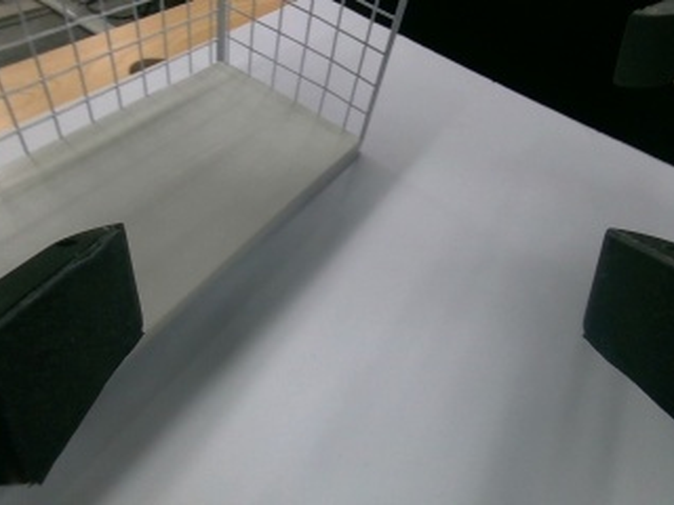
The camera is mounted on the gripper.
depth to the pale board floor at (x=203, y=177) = 313 mm
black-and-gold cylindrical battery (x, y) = not in frame
